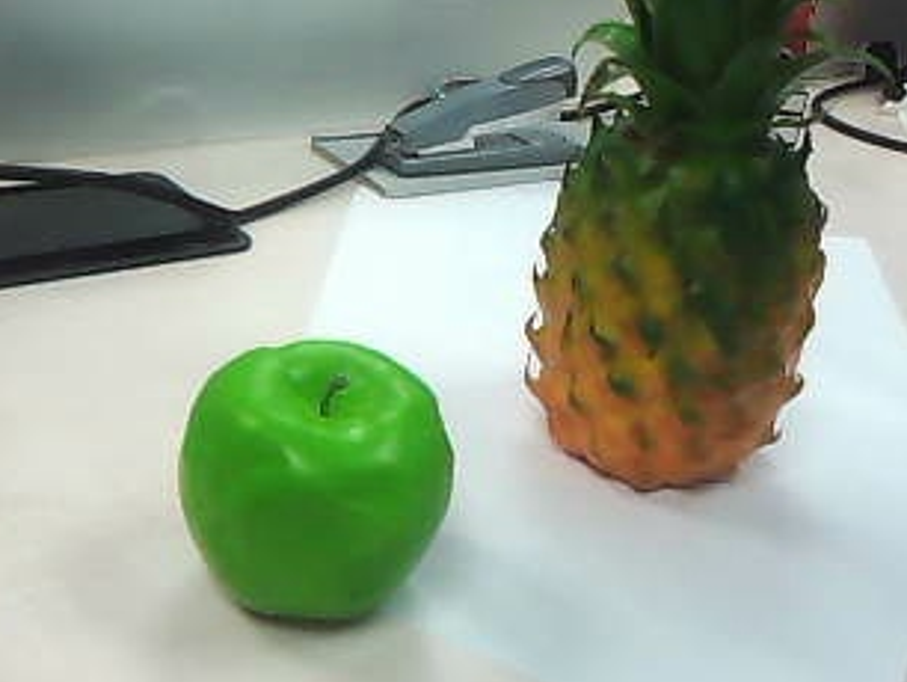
If a crop mistakenly cut the apple out of the photo, which half was kept, right or left?
[A] right [B] left
Answer: A
Which way do you tap the apple, right or left in this view, to close the gap between it and the pineapple?
[A] left [B] right
Answer: B
Moving sideways at a steady speed, the pineapple would exit the picture slowest by heading which way, right or left?
[A] left [B] right
Answer: A
Reading the photo as a north-up map, which of the apple or the pineapple would you reach first when walking in from its northern edge?
[A] the apple [B] the pineapple
Answer: B
